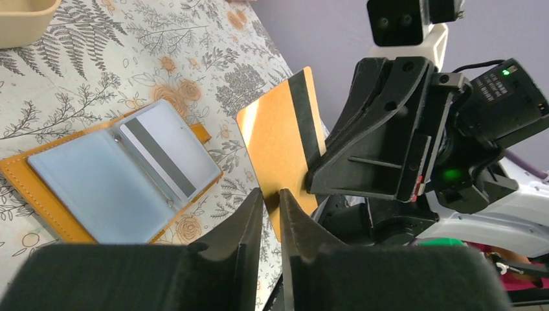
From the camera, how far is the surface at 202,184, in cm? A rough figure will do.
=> approx. 28 cm
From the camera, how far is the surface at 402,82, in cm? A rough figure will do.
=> approx. 19 cm
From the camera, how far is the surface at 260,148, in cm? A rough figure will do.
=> approx. 13 cm
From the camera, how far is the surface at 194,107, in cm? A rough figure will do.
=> approx. 33 cm
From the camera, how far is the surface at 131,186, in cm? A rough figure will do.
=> approx. 22 cm
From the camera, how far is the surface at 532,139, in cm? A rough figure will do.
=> approx. 52 cm
